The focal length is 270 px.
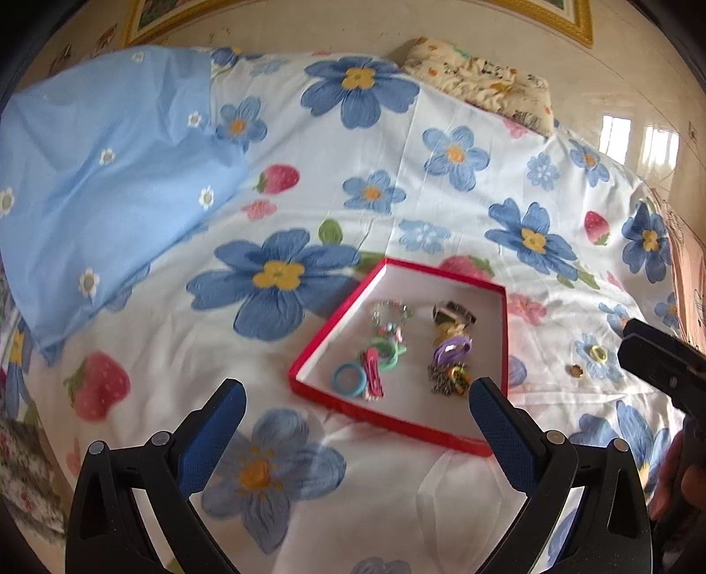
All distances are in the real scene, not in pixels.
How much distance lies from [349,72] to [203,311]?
617 millimetres

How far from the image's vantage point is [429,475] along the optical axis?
0.588ft

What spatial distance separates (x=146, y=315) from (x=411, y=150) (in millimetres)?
623

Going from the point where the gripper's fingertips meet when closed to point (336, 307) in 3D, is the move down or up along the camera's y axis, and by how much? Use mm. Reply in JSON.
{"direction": "up", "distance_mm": 29}

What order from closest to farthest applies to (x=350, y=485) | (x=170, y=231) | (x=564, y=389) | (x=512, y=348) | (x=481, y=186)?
1. (x=350, y=485)
2. (x=564, y=389)
3. (x=512, y=348)
4. (x=170, y=231)
5. (x=481, y=186)

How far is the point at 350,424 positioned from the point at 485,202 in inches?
24.28

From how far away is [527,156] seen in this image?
550 millimetres

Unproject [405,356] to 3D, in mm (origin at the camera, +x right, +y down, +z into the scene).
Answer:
(56, 64, 315)

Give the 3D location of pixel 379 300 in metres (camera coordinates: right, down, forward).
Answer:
(0.032, -0.003, 0.404)

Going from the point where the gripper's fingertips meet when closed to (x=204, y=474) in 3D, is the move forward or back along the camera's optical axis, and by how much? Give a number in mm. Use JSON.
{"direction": "back", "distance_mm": 68}

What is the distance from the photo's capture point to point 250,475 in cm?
18.3

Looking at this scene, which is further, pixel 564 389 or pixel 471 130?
pixel 471 130

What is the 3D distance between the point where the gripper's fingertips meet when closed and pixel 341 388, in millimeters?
153

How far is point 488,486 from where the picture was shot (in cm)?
17.0

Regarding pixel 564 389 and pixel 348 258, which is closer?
pixel 564 389

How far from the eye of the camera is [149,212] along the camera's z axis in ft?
1.246

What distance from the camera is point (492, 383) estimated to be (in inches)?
3.93

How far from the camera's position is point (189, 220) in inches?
18.28

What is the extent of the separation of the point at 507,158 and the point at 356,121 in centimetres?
39.6

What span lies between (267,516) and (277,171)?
699 millimetres

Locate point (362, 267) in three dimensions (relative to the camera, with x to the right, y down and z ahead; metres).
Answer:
(0.008, -0.059, 0.461)

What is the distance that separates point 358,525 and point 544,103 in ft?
3.063

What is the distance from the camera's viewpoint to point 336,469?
0.181 meters

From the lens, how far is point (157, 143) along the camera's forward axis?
0.458m

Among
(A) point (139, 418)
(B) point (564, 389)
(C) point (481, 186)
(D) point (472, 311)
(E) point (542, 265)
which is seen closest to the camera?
(A) point (139, 418)

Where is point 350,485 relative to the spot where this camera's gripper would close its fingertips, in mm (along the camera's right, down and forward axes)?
(-6, 102, 42)

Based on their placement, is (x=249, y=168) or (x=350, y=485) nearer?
(x=350, y=485)
